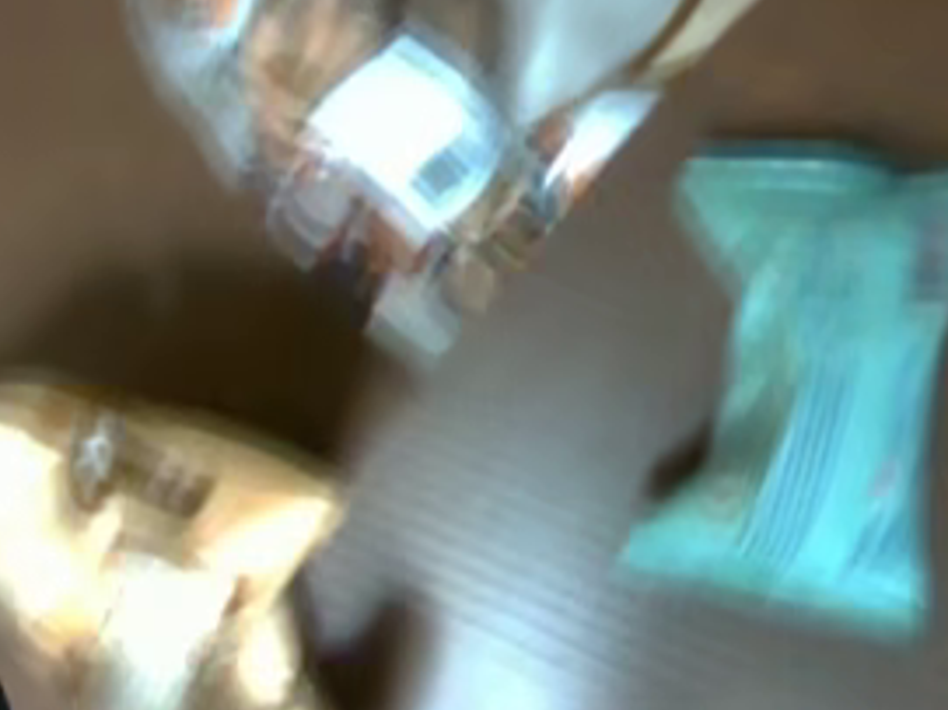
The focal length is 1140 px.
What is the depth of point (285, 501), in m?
0.300
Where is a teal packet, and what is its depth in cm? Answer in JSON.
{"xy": [841, 239], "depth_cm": 29.1}
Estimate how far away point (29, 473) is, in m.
0.332
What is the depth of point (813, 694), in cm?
34.3
